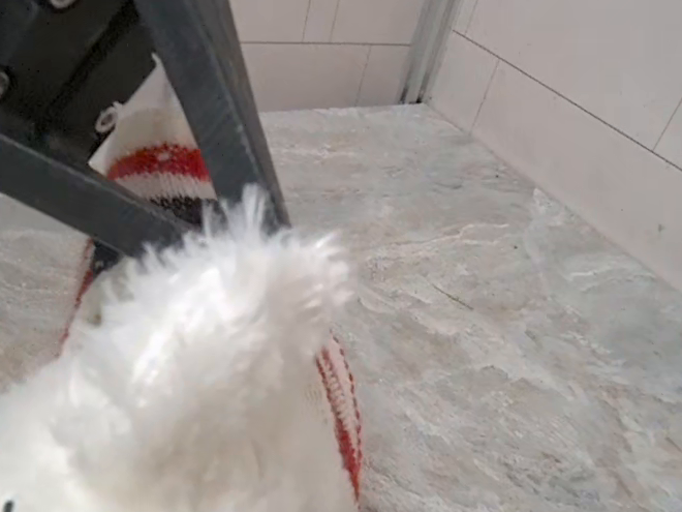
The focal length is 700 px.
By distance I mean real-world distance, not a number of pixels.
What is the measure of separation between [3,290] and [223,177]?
1.229 ft

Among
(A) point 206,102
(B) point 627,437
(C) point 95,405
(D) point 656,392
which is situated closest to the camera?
(C) point 95,405

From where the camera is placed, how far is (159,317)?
3.82 inches

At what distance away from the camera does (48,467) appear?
0.305 feet

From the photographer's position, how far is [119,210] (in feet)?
0.419

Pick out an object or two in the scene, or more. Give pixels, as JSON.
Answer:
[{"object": "red-and-white striped sweater", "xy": [165, 172]}]

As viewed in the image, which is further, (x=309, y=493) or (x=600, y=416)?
(x=600, y=416)

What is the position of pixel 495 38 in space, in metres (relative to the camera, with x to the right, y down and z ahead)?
(0.161, -0.217, 0.853)

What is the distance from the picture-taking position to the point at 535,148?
2.678 ft

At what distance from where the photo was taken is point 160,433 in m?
0.091

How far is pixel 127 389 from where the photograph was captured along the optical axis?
0.300ft

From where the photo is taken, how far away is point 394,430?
0.430m

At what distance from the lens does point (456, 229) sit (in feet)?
2.177

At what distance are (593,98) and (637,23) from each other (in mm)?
70

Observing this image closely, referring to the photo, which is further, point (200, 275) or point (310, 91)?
point (310, 91)

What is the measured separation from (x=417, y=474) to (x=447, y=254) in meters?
0.248

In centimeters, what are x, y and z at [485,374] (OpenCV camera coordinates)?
(9.6, 8.1, 50.0)
